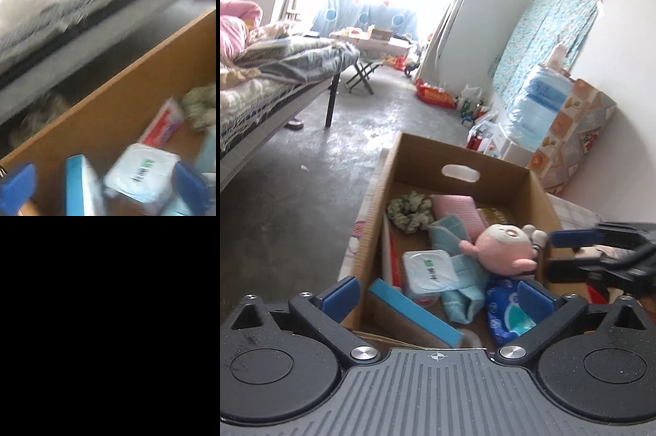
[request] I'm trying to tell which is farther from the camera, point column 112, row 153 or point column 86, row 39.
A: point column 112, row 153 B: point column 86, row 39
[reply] B
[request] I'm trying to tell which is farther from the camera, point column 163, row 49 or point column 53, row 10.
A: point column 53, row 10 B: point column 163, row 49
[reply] A
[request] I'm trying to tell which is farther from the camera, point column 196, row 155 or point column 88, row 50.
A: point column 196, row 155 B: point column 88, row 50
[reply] B
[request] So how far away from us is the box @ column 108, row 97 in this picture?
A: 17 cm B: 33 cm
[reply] B
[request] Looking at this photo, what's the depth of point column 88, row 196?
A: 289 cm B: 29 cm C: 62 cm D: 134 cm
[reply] B
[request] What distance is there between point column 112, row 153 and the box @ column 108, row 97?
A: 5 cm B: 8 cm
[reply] B
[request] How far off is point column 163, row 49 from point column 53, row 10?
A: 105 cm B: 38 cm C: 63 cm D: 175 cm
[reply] B
